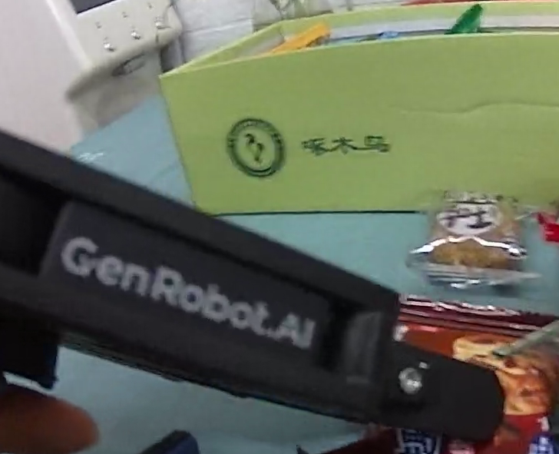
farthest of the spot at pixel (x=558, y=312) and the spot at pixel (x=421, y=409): the spot at pixel (x=558, y=312)
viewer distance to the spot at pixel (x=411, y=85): 0.260 m
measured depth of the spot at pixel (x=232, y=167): 0.326 m
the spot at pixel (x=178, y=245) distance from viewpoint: 0.067 m
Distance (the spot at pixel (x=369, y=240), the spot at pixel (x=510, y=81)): 0.103 m
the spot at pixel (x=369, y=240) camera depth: 0.279 m
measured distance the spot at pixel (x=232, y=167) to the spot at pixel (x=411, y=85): 0.115 m
